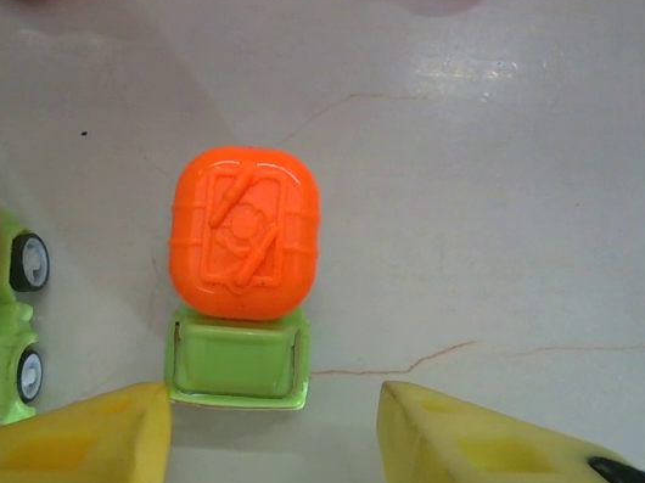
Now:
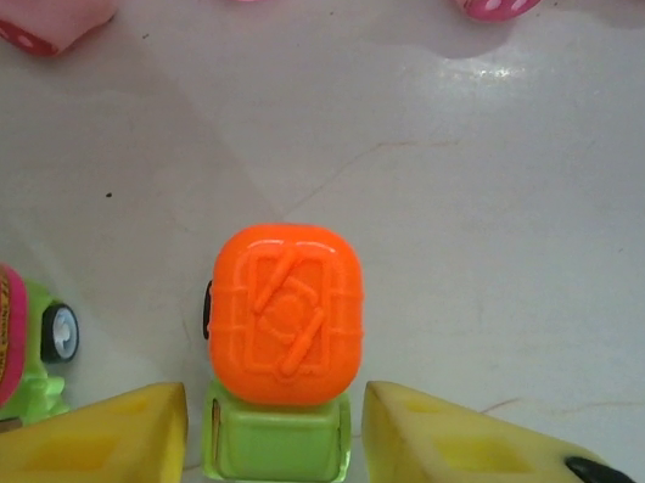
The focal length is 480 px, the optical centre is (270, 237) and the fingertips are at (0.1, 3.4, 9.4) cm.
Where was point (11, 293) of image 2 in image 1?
out of view
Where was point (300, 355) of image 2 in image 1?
[254, 267]
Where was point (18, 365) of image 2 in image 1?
out of view
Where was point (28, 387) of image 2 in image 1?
out of view
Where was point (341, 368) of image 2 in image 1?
[294, 283]
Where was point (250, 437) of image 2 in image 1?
[204, 348]
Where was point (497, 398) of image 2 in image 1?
[454, 340]
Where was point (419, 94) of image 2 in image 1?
[391, 48]
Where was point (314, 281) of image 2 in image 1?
[270, 198]
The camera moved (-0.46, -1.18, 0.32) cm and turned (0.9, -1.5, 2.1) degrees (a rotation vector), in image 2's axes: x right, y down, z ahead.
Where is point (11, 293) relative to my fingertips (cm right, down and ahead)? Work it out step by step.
Match in image 1: out of view, so can't triangulate
Estimated depth ≈ 8.7 cm
Right of the camera = (x - centre x) * depth / focal length = (11 - 270) * 8.7 / 480 = -4.7 cm
Down from the camera = (y - centre y) * depth / focal length = (293 - 237) * 8.7 / 480 = 1.0 cm
From the fingertips = (right, down, depth) - fingertips = (-4.7, 1.0, 8.7) - (0.1, 3.4, 9.4) = (-4.8, -2.4, -0.7) cm
Between the fingers? no
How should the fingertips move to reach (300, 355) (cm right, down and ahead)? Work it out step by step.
Match in image 1: (254, 267)
Lens distortion: small
Corrected for the turn = (254, 267) rotated by (-0.9, 1.5, -2.1) degrees = (268, 275)
Parallax in y = 275 - 355 = -80 px
Pixels from centre = 275 - 237 = 38 px
Depth = (focal length * move down - pixels from centre * move ahead) / parallax = (480 * (-1.18) - 38 * 0.32) / (-80) = (-566.4 - 12.16) / (-80) = -578.56 / (-80) = 7.2 cm
Right of the camera = (x - centre x) * depth / focal length = (300 - 270) * 7.2 / 480 = 0.5 cm
Down from the camera = (y - centre y) * depth / focal length = (355 - 237) * 7.2 / 480 = 1.8 cm
From the fingertips = (right, down, depth) - fingertips = (0.5, 1.8, 7.2) - (0.1, 3.4, 9.4) = (0.4, -1.6, -2.2) cm
Between the fingers? no
